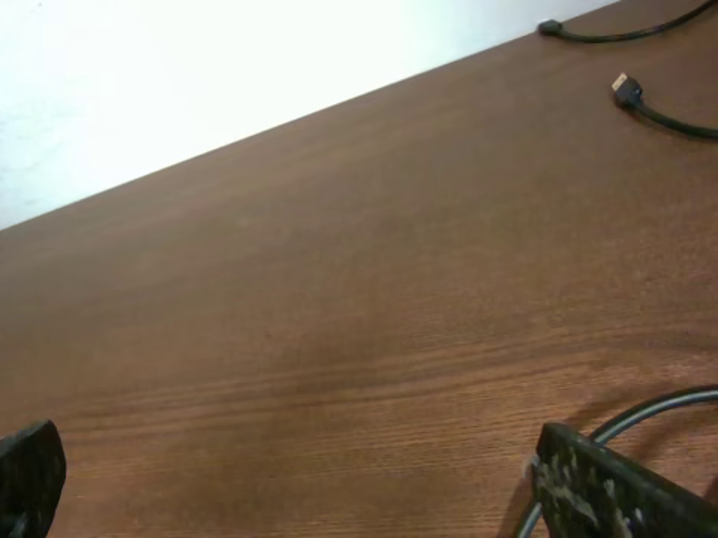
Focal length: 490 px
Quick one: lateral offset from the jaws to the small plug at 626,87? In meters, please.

right by 0.244

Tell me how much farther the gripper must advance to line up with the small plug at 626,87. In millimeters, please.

318

